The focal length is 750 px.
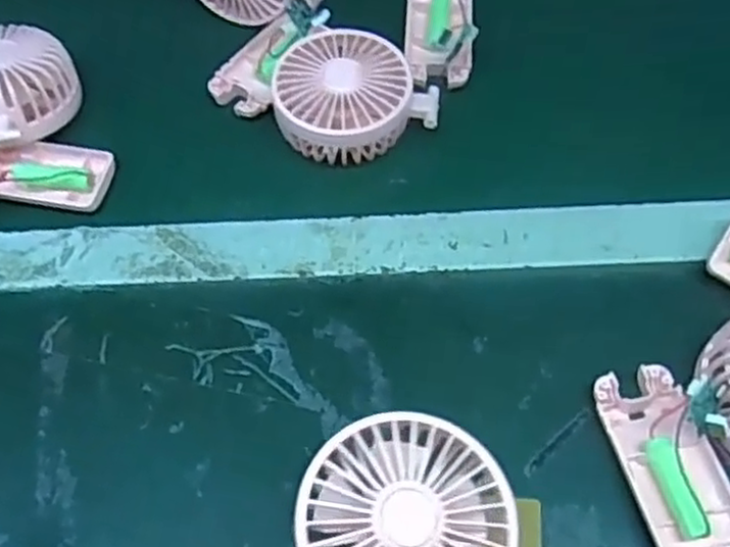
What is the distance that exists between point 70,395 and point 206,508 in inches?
3.97

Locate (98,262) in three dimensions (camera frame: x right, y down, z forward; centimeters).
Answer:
(-15.9, -0.6, 44.2)

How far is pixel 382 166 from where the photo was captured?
48.9 cm

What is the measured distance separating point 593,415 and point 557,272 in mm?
87

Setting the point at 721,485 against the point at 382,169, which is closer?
the point at 721,485

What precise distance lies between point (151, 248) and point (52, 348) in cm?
8.1

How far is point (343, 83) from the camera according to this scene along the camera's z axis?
468mm

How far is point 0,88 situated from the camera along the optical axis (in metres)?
0.458

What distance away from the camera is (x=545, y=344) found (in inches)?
16.74

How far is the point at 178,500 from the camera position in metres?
0.375

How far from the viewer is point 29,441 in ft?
1.275

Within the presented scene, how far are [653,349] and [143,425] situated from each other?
27.7 cm

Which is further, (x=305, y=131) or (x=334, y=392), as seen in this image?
(x=305, y=131)

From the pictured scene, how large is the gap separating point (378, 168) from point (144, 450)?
0.226 m

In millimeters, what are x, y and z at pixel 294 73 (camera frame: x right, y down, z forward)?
(-45, -127, 476)

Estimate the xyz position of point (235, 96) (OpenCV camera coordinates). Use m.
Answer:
(-0.089, -0.121, 0.512)

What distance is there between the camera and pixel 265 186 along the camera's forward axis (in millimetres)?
494

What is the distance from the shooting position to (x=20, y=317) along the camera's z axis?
424 mm

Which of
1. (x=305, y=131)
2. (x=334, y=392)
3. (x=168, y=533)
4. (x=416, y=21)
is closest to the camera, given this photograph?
(x=168, y=533)

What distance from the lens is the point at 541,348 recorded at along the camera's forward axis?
1.391 ft

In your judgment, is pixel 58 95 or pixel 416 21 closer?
pixel 58 95

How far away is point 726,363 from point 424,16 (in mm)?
315

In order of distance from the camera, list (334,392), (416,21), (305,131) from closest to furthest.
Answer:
1. (334,392)
2. (305,131)
3. (416,21)
